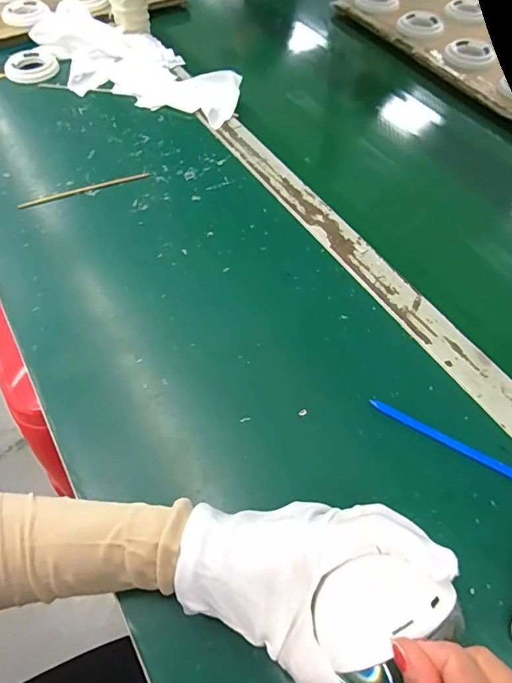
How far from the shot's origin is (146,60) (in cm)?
69.5

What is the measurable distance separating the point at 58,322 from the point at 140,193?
0.626 feet

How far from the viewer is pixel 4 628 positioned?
0.95 m

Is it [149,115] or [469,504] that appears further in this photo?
[149,115]

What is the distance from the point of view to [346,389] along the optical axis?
380 mm

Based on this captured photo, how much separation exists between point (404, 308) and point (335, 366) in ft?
0.31

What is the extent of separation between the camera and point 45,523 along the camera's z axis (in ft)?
0.90

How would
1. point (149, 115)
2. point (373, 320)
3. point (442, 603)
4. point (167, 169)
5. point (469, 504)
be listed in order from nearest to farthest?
point (442, 603)
point (469, 504)
point (373, 320)
point (167, 169)
point (149, 115)

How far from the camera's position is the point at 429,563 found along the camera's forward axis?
0.756 ft

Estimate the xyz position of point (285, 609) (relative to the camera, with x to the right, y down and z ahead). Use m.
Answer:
(0.015, 0.139, 0.238)

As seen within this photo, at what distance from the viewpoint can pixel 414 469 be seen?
1.119 feet

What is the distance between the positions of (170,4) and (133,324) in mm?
724

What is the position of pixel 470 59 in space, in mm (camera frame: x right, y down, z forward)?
(328, -431, 700)

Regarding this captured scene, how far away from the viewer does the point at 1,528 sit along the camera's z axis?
269 millimetres

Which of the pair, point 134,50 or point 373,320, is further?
point 134,50

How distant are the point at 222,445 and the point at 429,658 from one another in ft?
0.63

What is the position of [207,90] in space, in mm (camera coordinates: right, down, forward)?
(-65, -338, 620)

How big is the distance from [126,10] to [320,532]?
2.627ft

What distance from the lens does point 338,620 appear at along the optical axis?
0.773 feet

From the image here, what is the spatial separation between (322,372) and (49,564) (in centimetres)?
23.7

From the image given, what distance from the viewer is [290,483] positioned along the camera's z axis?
0.33m

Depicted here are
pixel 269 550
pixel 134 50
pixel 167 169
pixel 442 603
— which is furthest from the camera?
pixel 134 50

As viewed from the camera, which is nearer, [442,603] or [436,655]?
[436,655]
